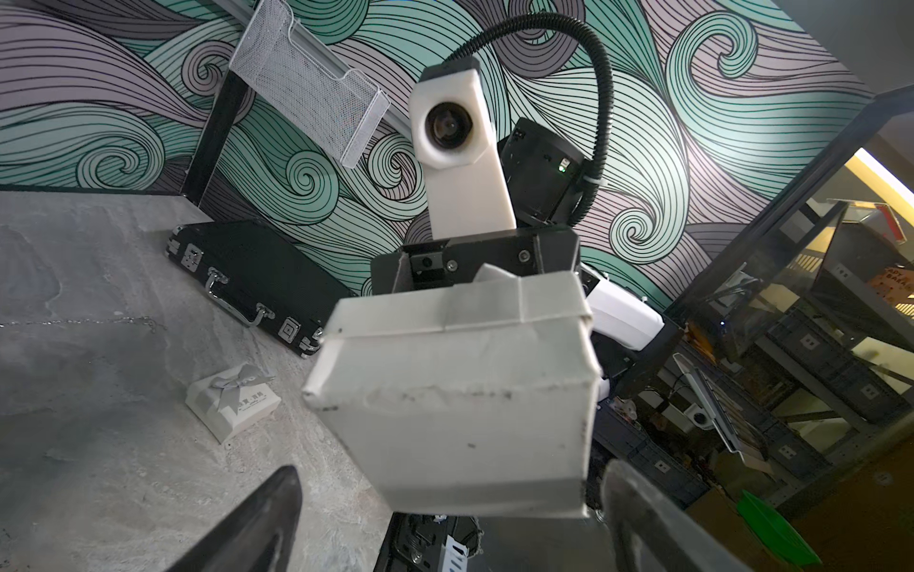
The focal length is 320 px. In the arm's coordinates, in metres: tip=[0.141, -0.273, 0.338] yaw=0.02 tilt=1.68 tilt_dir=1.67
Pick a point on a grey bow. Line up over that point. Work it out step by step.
Grey bow: pixel (230, 383)
Spot straight below the gripper: (451, 473)
Offset right in the image ≈ -0.138 m
Offset up in the image ≈ 0.269 m
Image right, in the arm's axes = (cos(yaw), sin(yaw)) = (cos(0.02), sin(0.02)) = (1.000, 0.020)
Image up, in the arm's axes = (-sin(yaw), cos(yaw)) = (-0.020, 1.000)
Move = offset right · image right + offset up · image up = -0.138 · (1.000, 0.020) + 0.269 · (-0.020, 1.000) = (-0.143, 0.266) m
New position = tip + move = (0.141, -0.273) + (-0.143, 0.266) = (-0.002, -0.007) m
Length of the move = √((-0.143)² + 0.266²) = 0.302 m
Lined up before moving (within 0.02 m)? 0.302 ≥ 0.02, so no
